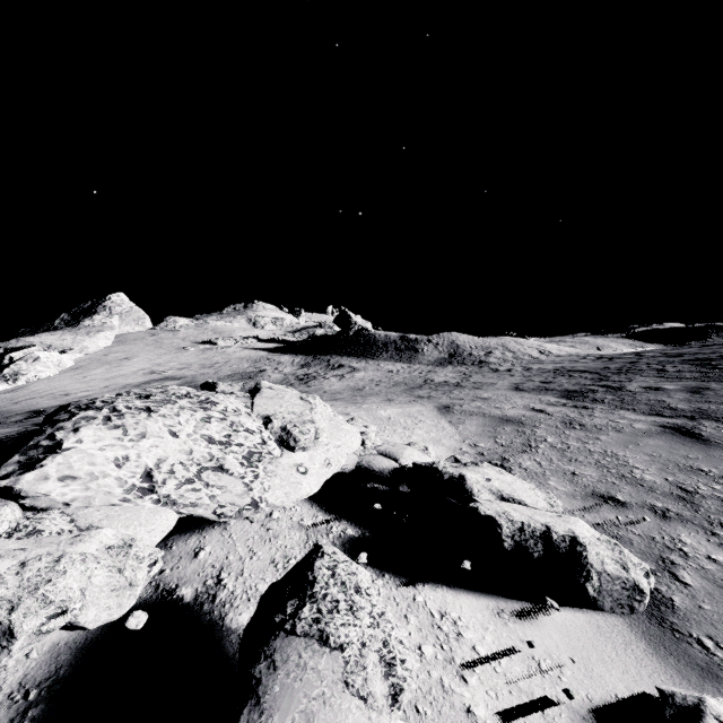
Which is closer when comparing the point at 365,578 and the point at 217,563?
the point at 365,578

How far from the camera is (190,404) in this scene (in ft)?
9.12

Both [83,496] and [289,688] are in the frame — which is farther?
[83,496]

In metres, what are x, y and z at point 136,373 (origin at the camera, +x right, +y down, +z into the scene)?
(-15.40, 0.81, 24.70)

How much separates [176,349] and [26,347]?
10969mm

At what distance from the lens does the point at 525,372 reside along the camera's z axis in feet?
55.2

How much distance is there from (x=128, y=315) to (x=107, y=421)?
52.7 meters

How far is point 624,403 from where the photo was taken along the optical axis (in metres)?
7.85

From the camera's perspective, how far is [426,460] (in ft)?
13.0

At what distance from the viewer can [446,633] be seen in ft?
6.70

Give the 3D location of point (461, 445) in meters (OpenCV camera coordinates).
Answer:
(1.58, 1.33, 5.71)

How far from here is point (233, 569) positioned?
237 centimetres

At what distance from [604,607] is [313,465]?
223 cm

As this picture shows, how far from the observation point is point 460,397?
10.1m

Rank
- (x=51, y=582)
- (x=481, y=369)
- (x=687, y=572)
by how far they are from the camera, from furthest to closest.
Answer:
(x=481, y=369), (x=687, y=572), (x=51, y=582)

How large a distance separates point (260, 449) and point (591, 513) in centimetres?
329

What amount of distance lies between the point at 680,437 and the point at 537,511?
13.4 ft

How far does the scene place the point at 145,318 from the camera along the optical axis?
46844mm

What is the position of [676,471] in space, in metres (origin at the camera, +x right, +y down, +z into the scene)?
(3.73, 1.31, 4.29)

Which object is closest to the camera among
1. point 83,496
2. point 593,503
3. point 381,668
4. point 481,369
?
point 381,668

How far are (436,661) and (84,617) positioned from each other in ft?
5.32

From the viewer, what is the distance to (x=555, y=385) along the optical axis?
11.1m
